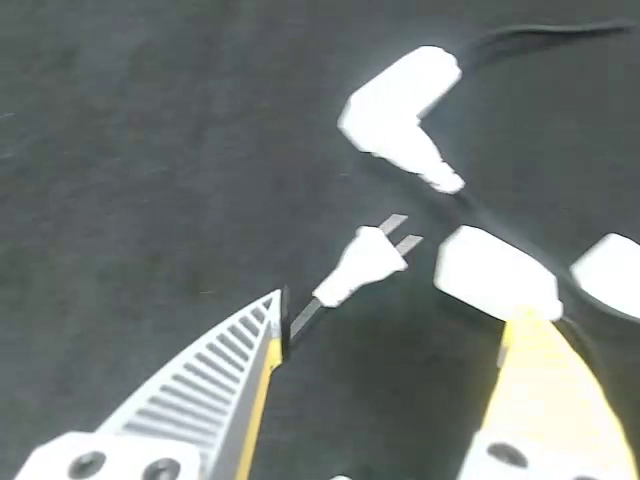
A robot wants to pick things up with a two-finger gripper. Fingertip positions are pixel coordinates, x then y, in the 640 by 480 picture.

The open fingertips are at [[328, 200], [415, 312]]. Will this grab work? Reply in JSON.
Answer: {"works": true}

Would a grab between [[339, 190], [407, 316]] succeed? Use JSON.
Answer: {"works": true}

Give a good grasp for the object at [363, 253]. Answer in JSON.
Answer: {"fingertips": [[325, 206], [393, 317]]}

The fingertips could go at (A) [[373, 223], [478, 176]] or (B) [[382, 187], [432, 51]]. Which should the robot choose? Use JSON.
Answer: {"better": "B", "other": "slips"}

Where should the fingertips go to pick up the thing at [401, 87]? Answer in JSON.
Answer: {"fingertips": [[314, 138], [473, 90]]}

